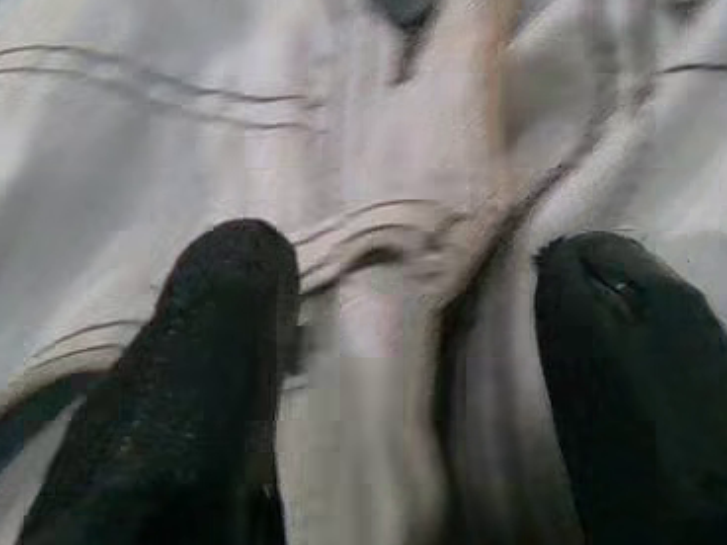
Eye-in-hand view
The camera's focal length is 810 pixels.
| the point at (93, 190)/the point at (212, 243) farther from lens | the point at (93, 190) |
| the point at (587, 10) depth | 0.117 meters |
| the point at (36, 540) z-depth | 0.060 meters |
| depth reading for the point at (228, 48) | 0.162 meters |
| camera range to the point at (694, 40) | 0.105 meters |
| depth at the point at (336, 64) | 0.143 meters |
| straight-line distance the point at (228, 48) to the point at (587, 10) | 0.077 meters |
